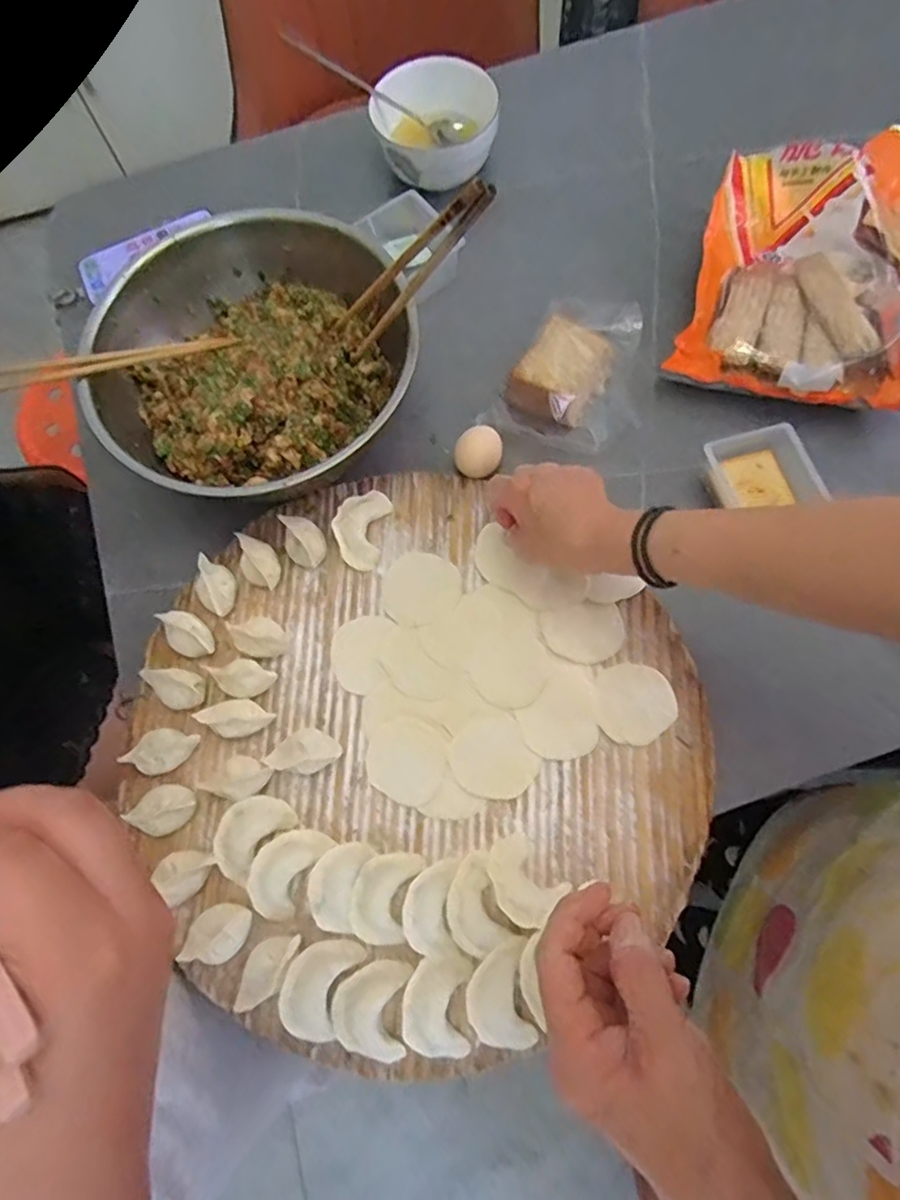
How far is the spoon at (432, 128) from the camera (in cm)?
62.8
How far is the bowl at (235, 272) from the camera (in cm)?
53.7
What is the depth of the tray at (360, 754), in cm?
46.9
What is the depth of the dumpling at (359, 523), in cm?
51.7
